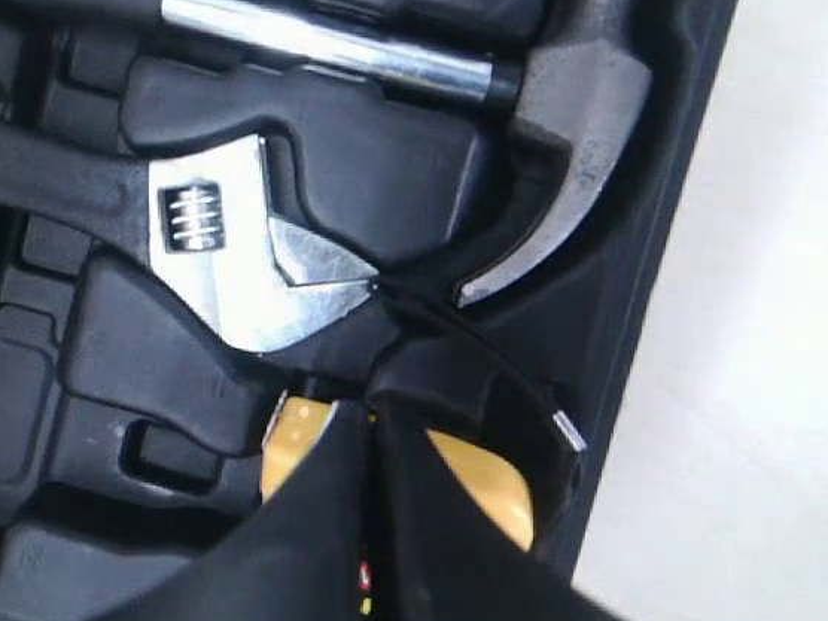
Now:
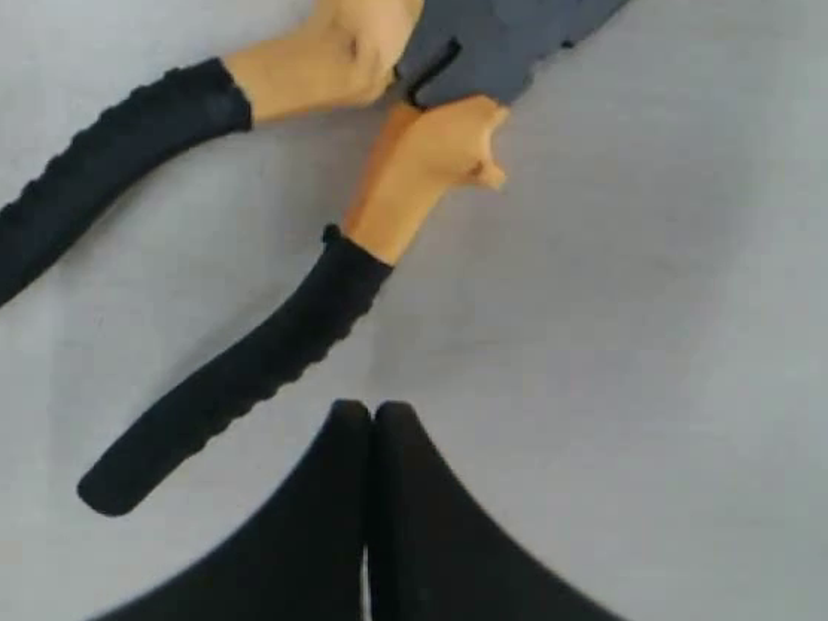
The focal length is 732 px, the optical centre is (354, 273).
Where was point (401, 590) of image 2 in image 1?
on the gripper
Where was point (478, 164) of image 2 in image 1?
out of view
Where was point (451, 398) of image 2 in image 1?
out of view
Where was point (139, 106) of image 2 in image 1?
out of view
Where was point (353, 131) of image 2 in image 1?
out of view
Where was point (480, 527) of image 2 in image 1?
on the gripper
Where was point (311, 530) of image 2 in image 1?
on the gripper
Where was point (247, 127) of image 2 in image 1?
out of view
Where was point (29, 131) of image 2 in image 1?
out of view
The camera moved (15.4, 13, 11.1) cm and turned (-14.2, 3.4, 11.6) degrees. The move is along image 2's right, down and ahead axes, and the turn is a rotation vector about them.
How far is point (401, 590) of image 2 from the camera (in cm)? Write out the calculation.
Match in image 1: it moves with the camera, so can't triangulate
Estimated depth: about 6.7 cm
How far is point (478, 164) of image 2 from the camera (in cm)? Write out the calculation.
Match in image 1: out of view, so can't triangulate
Estimated depth: about 11.9 cm
